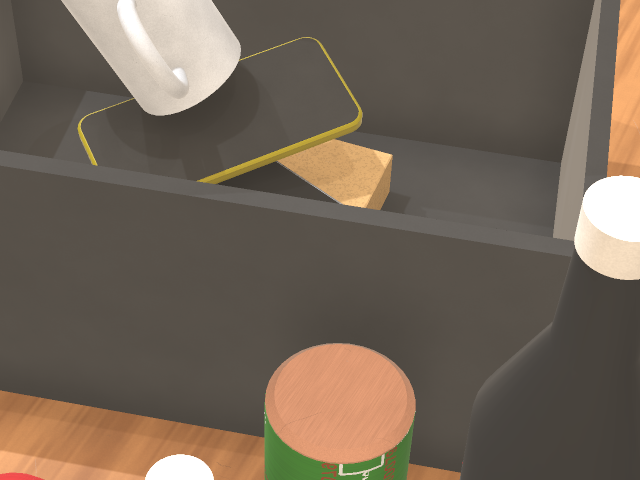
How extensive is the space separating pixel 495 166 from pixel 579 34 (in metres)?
0.108

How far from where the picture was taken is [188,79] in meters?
0.771

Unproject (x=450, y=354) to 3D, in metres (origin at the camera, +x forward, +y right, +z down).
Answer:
(0.670, 0.062, 0.055)

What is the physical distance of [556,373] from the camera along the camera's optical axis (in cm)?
48.3

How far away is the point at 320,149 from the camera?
85.5 cm

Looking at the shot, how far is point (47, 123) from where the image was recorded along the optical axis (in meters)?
0.913

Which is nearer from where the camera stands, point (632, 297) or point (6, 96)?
point (632, 297)

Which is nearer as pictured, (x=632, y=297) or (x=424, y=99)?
(x=632, y=297)

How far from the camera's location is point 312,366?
2.047ft

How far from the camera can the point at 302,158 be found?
84.9 cm

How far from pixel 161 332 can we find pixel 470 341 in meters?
0.155

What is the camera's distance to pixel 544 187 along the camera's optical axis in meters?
0.885

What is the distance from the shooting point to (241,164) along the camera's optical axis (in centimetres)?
78.8

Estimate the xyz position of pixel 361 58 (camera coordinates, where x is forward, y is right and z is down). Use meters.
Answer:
(0.873, 0.026, -0.113)

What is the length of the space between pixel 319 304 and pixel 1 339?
180 millimetres

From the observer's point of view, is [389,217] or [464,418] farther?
[464,418]

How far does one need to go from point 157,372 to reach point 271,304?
9.0cm
